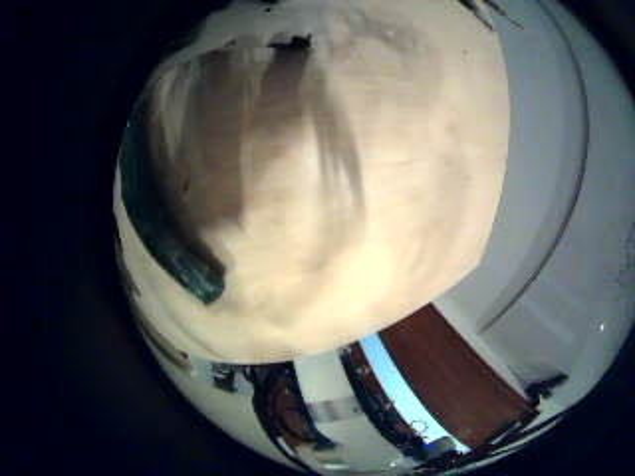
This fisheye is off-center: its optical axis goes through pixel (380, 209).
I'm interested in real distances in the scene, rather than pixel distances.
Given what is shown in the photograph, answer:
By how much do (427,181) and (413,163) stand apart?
2.0 centimetres

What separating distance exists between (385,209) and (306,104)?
0.075 m

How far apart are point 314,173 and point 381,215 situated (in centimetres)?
5.0

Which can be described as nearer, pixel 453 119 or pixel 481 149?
pixel 453 119

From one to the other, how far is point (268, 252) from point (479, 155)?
18.7cm

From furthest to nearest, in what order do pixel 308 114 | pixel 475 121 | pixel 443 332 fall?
1. pixel 443 332
2. pixel 475 121
3. pixel 308 114

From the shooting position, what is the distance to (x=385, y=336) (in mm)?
1145

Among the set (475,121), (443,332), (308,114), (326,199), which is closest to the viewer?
(308,114)

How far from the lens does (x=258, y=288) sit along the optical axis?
7.7 cm

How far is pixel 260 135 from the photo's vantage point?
0.051 metres

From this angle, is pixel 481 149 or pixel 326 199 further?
pixel 481 149

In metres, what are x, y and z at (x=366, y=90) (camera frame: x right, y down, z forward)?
(-0.008, -0.061, 0.063)

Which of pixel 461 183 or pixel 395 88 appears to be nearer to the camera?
pixel 395 88

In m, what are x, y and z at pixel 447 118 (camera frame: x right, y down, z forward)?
(0.048, -0.066, 0.091)

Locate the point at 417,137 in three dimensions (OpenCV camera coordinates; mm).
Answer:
(23, -46, 88)

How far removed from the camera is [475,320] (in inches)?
35.88

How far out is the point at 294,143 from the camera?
0.197ft

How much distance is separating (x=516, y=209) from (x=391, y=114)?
0.742 meters

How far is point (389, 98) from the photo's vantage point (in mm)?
70

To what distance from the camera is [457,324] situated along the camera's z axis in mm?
1006

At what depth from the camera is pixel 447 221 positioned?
138 millimetres

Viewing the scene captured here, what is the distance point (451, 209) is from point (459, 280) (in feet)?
0.622

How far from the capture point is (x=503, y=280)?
64.9 centimetres
